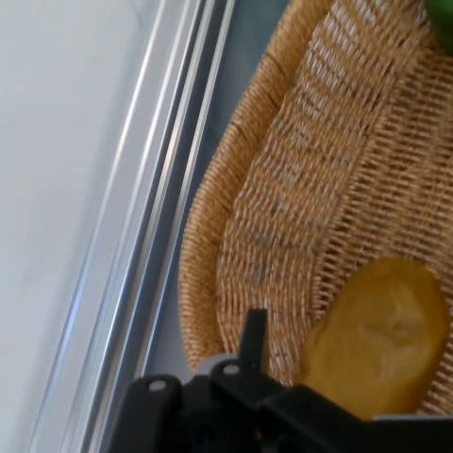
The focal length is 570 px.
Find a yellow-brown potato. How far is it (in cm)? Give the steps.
Location: (385, 326)
Edge pixels: (329, 308), (436, 366)
Span in the image = √((436 − 329)² + (366 − 308)²) = 122 px
True span ≈ 5.5 cm
Depth = focal length × true span / span in the image = 570 × 5.5 / 122 = 25.7 cm
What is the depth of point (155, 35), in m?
0.518
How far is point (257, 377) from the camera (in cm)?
12.7
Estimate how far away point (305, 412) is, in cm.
10.7
